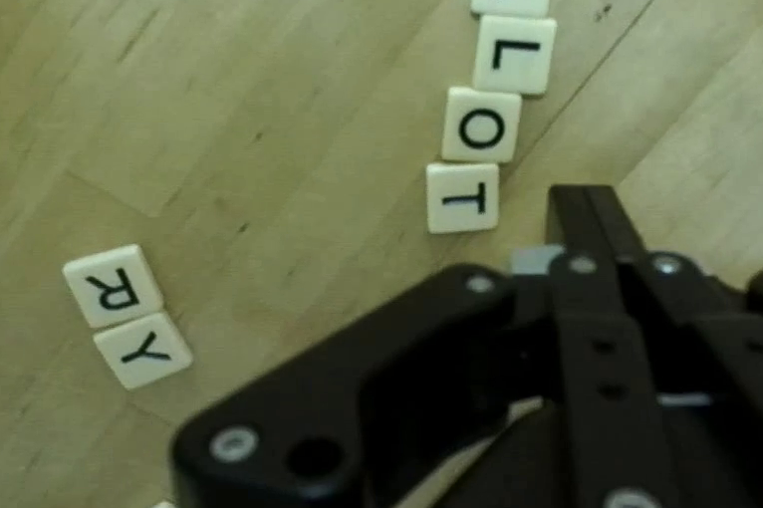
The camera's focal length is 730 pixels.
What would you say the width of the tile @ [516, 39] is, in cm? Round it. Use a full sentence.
The estimated width of the tile @ [516, 39] is 2 cm.
